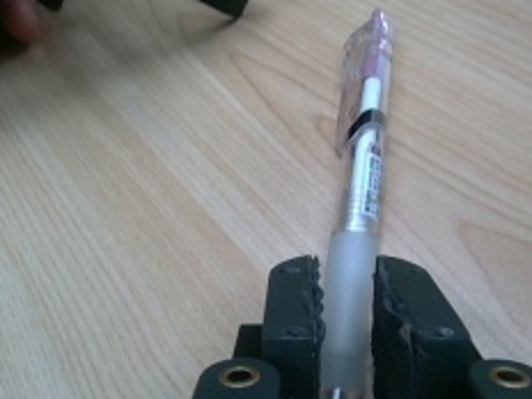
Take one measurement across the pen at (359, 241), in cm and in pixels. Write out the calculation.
Real span ≈ 1.1 cm
Edge pixels: (332, 239), (377, 243)
Span in the image = √((377 − 332)² + (243 − 239)²) = 45 px
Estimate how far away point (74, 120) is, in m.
0.177
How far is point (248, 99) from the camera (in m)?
0.168
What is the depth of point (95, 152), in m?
0.166
